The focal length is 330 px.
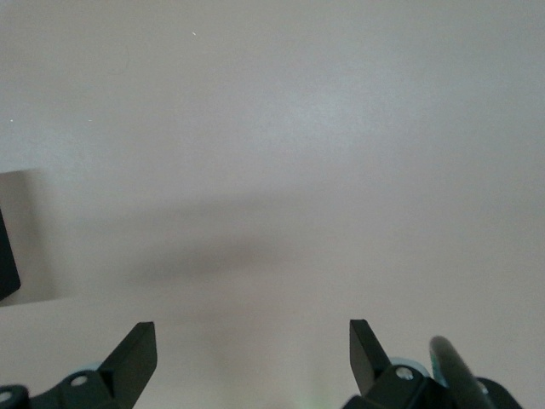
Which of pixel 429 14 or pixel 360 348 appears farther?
pixel 429 14

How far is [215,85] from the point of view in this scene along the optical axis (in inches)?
22.73

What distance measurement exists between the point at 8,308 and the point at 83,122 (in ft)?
1.325

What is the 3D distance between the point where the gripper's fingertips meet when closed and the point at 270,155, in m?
0.458

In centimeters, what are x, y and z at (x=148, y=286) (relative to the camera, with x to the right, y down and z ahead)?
(-24.6, 15.8, 64.1)

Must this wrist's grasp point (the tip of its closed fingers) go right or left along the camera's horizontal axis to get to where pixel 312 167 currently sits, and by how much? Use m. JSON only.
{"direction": "right", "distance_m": 0.080}

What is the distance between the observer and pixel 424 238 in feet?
2.029

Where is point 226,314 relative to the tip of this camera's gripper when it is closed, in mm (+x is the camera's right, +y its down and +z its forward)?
(-85, 155, 484)

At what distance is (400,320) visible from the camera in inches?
25.43

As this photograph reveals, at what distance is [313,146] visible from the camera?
1.946ft

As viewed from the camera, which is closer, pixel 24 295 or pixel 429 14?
pixel 429 14

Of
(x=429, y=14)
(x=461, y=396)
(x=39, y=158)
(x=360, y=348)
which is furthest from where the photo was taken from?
(x=39, y=158)

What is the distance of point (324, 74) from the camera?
0.572 m

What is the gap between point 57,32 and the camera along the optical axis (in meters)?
0.566

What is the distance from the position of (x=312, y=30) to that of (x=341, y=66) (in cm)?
7.9

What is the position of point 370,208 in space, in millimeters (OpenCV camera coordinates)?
(176, 5, 610)

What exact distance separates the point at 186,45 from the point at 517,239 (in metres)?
0.702

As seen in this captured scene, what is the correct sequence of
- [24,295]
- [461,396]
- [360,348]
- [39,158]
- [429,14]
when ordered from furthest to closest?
[24,295], [39,158], [429,14], [360,348], [461,396]

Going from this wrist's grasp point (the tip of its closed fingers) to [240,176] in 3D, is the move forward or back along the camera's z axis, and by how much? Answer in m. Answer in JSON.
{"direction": "forward", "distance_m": 0.439}

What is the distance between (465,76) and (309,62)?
0.274m

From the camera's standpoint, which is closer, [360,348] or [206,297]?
[360,348]

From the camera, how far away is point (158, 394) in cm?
67.9

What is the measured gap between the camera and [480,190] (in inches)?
23.72

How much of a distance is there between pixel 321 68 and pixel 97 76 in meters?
0.394

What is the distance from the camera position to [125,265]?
634 mm

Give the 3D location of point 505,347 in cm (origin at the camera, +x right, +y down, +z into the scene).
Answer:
(46.2, 28.3, 65.4)

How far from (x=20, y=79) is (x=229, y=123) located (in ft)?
1.242
